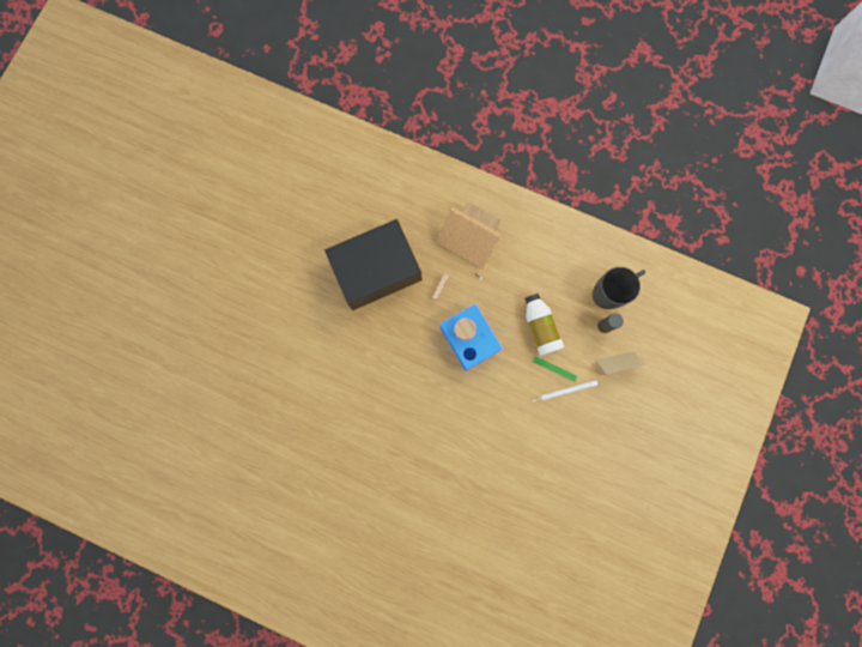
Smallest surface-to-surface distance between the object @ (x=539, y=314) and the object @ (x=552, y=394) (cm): 8
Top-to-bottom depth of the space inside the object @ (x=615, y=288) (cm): 9
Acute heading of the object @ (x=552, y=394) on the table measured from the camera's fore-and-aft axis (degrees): 75
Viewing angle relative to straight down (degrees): 9
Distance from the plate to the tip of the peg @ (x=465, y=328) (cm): 2
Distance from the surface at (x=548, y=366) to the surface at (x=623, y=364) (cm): 14
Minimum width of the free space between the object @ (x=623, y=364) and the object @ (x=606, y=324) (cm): 5
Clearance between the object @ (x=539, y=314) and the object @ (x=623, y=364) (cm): 7
